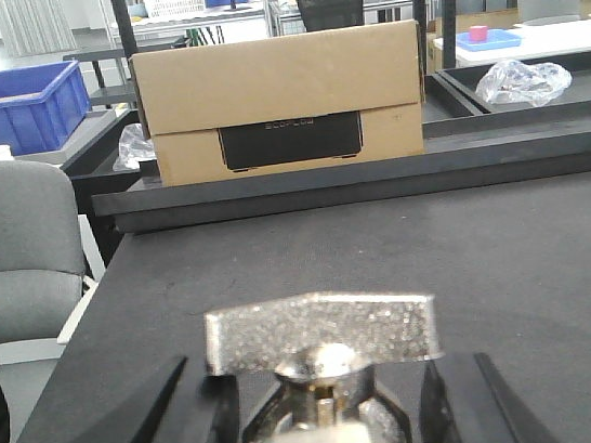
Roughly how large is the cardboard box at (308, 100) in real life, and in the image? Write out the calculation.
Real span ≈ 45.9 cm
Edge pixels: (147, 120), (420, 87)
Apparent span = sqrt((420 - 147)^2 + (120 - 87)^2) = 275 px
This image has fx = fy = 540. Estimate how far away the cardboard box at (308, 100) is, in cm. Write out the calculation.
Distance from the camera = focal length * real span / apparent span = 540 * 45.9 / 275 = 90.1 cm
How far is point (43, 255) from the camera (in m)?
1.162
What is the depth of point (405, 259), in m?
0.795
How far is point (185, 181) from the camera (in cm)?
93.9
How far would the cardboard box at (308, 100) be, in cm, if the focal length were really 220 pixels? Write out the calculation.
Distance from the camera = focal length * real span / apparent span = 220 * 45.9 / 275 = 36.7 cm
